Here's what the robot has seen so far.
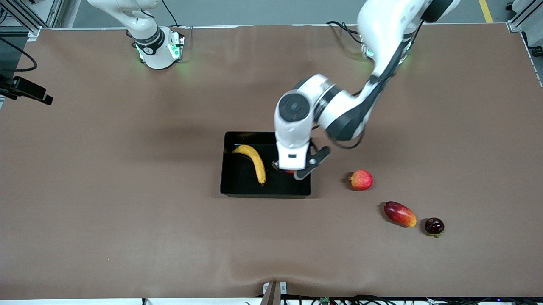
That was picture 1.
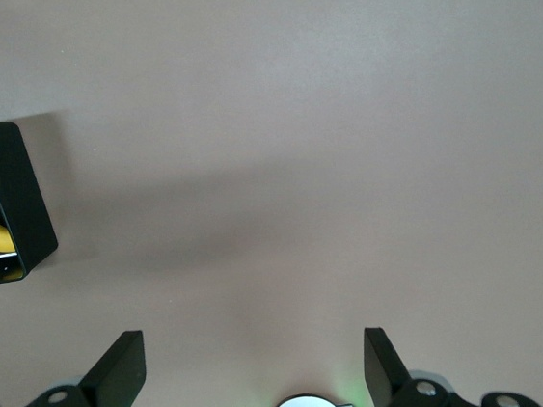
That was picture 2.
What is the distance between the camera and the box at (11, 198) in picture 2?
55.2 centimeters.
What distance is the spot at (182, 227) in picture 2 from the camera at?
Maybe 64.1 centimeters.
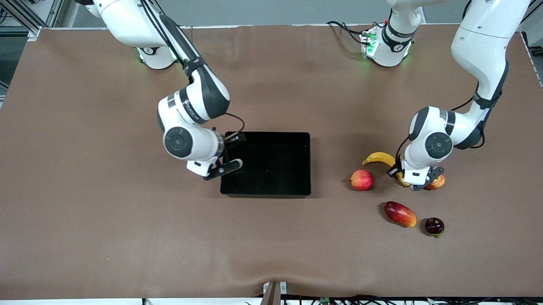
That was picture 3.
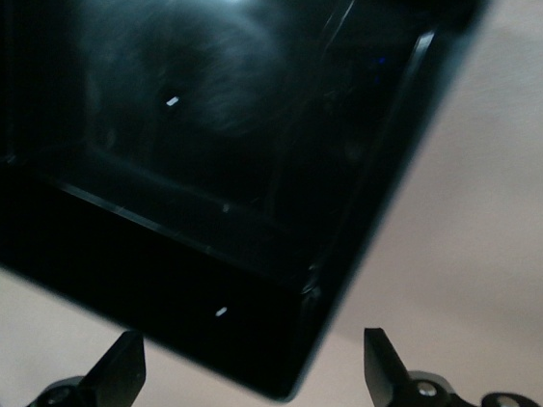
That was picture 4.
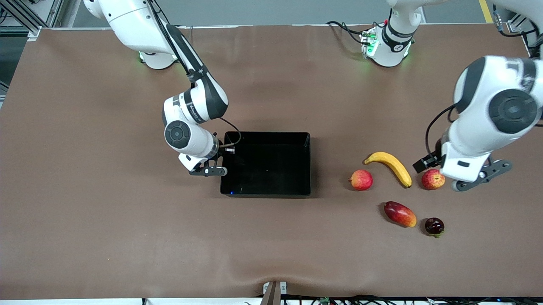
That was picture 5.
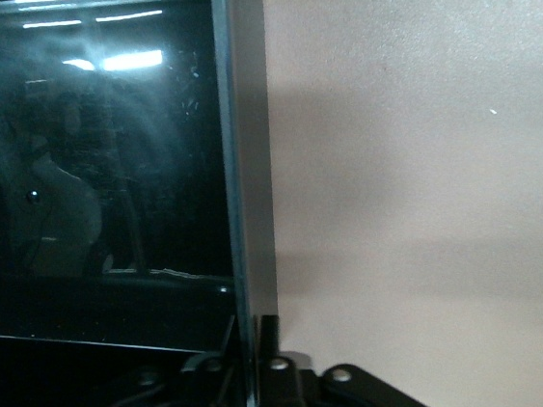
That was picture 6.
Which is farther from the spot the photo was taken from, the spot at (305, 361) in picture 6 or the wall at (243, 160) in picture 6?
The spot at (305, 361) in picture 6 is more distant.
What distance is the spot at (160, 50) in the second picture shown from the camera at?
Approximately 56.6 centimeters.
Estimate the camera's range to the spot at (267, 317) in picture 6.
Roughly 15.5 centimeters.
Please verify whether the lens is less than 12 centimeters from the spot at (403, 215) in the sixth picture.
no
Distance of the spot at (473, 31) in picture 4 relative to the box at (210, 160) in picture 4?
I'd say 20.0 centimeters.
